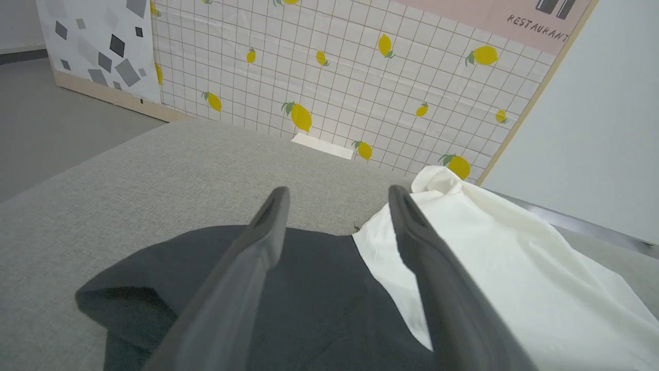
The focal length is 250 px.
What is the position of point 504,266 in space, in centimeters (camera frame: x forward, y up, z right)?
(25.6, -9.3, 18.3)

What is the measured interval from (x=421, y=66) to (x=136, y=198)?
0.735 metres

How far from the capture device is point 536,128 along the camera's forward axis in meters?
0.883

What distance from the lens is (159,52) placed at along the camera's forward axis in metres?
0.856

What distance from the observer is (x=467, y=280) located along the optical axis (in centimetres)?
6.6

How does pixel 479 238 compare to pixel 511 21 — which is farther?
pixel 511 21

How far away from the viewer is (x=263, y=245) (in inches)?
3.29

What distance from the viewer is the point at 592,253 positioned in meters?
0.338

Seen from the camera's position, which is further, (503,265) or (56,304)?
(503,265)

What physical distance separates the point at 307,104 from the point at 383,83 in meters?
0.254

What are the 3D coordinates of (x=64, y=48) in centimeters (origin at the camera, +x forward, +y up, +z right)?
(91.5, 48.2, -99.5)

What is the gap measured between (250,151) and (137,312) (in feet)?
0.770

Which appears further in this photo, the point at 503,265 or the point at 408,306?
the point at 503,265

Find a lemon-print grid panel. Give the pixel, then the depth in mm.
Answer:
(361, 77), 769 mm

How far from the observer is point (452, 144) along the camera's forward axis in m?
0.805

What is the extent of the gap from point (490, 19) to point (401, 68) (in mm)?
242

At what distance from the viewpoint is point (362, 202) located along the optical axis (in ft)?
1.016

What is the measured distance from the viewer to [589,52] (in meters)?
0.742
